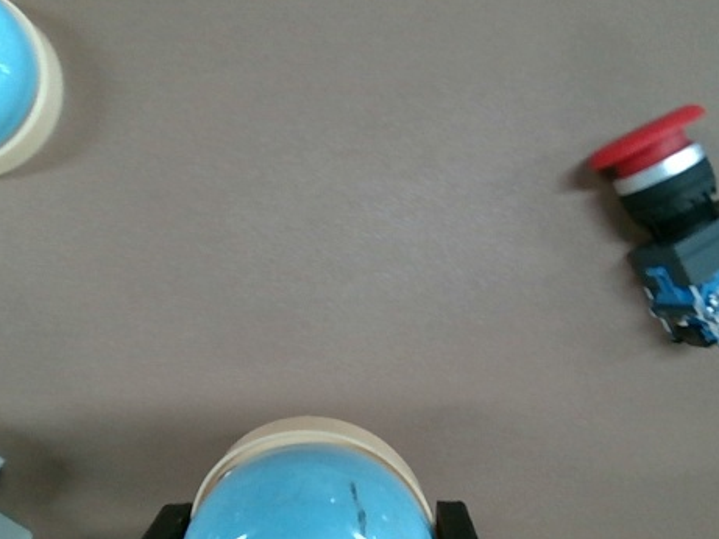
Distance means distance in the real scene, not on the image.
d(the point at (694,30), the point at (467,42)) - 0.088 metres
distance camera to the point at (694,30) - 0.233 metres
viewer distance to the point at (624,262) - 0.224 metres
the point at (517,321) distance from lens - 0.219 metres
